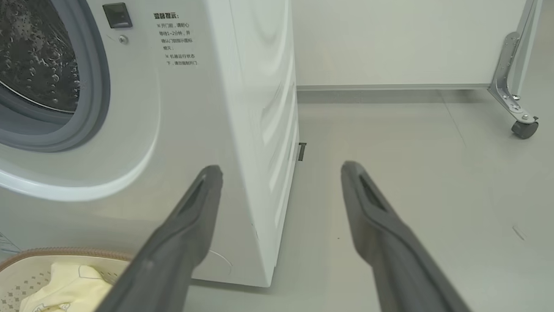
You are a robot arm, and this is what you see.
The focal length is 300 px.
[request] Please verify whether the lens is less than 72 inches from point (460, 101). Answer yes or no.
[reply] Yes
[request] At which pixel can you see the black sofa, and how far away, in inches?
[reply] This photo doesn't show any black sofa.
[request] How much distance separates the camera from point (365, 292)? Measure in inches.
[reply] About 21 inches
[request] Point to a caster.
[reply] (524, 127)
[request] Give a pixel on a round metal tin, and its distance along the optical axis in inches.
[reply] I can't see the round metal tin here.
